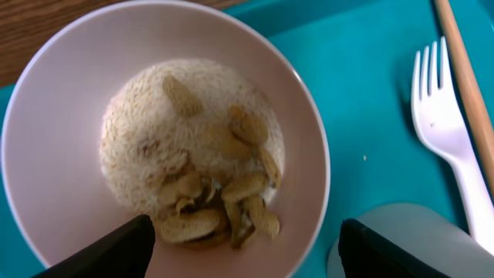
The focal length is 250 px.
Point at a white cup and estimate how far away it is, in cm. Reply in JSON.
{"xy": [417, 243], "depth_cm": 12.2}
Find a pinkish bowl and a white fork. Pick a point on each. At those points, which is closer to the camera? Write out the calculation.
Pinkish bowl: at (54, 139), depth ≈ 10.0 cm
White fork: at (448, 131), depth ≈ 12.3 cm
Depths: 10.0 < 12.3
Answer: pinkish bowl
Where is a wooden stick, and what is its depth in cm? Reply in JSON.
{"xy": [467, 86], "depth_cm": 11.8}
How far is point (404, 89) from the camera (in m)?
0.126
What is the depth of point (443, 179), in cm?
13.1
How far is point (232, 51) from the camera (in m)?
0.095
